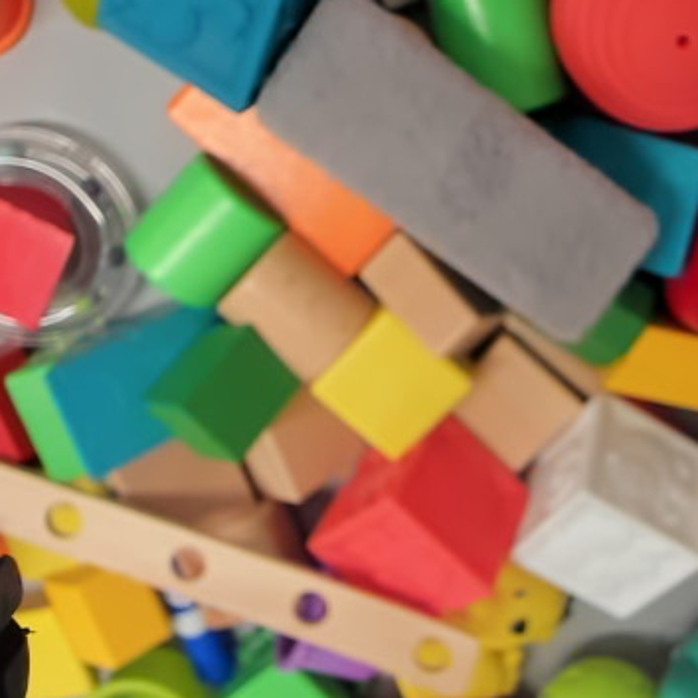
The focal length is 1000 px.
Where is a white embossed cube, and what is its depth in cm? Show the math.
Pixel: (617, 507)
Edges: (575, 597), (673, 432)
Span in pixels = √((673 − 575)² + (597 − 432)²) = 192 px
Physical span ≈ 7.5 cm
Distance = focal length × physical span ÷ span in pixels = 1000 × 7.5 ÷ 192 = 39.1 cm
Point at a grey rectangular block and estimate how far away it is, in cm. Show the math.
Pixel: (451, 157)
Edges: (293, 43), (623, 288)
Span in pixels = √((623 − 293)² + (288 − 43)²) = 411 px
Physical span ≈ 12.8 cm
Distance = focal length × physical span ÷ span in pixels = 1000 × 12.8 ÷ 411 = 31.1 cm
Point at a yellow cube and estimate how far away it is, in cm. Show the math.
Pixel: (390, 382)
Edges: (349, 346), (433, 423)
Span in pixels = √((433 − 349)² + (423 − 346)²) = 114 px
Physical span ≈ 4.3 cm
Distance = focal length × physical span ÷ span in pixels = 1000 × 4.3 ÷ 114 = 37.7 cm
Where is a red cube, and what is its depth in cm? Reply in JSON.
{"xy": [420, 519], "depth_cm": 36.2}
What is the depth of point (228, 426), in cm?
36.3
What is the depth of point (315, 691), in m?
0.42
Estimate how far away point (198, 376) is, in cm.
36.0
